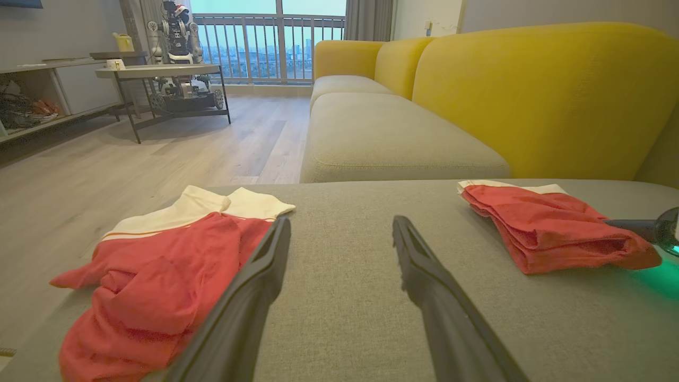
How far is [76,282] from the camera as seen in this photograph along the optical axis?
0.809 ft

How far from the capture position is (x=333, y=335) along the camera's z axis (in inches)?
8.29

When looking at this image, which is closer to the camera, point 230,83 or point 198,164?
point 198,164

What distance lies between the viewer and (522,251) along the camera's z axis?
26.0 cm

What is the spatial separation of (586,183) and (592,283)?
0.33 metres

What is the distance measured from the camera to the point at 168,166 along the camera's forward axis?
1.42 m

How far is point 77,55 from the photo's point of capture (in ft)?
6.87

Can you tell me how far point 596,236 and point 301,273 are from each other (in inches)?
11.41

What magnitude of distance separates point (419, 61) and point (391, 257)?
1.54 meters

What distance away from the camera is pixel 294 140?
186.2cm

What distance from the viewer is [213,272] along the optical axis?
8.43 inches

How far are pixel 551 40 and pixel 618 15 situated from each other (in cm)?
33.0

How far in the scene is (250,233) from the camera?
0.909ft

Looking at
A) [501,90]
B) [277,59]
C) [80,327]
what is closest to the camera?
[80,327]

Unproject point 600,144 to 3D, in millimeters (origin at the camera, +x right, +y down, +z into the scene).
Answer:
(625, -139, 598)

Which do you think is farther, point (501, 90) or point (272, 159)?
point (272, 159)

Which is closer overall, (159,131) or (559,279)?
(559,279)

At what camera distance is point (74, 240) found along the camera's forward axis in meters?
0.87

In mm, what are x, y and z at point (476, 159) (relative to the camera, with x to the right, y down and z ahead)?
(359, -111, 681)

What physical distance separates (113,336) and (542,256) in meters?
0.37

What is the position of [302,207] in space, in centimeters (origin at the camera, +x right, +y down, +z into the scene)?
(-5.6, 0.7, 37.9)

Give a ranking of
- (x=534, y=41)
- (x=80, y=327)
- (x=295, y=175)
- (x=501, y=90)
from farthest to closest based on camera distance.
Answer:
(x=295, y=175) → (x=501, y=90) → (x=534, y=41) → (x=80, y=327)

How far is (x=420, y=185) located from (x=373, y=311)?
27.4cm
